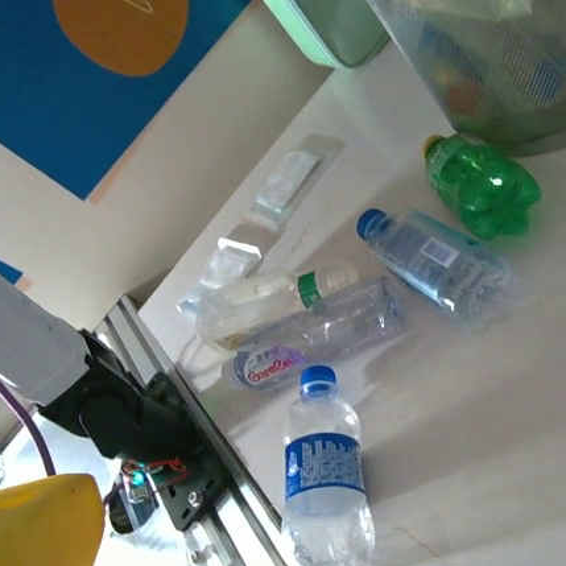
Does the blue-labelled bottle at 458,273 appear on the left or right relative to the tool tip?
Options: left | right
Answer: right
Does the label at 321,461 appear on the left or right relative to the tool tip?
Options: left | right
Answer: left
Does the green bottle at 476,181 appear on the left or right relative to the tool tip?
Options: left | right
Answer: right
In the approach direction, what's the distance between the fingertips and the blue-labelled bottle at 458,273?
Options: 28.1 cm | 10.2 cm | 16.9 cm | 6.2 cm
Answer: 28.1 cm
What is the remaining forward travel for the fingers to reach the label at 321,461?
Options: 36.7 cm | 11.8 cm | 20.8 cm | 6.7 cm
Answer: 20.8 cm
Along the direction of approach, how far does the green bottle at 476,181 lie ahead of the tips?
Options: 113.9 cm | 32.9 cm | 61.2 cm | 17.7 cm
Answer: 32.9 cm
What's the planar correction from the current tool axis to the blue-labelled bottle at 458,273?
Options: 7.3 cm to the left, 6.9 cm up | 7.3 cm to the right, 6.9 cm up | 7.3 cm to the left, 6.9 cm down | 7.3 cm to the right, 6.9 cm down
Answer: 7.3 cm to the right, 6.9 cm down
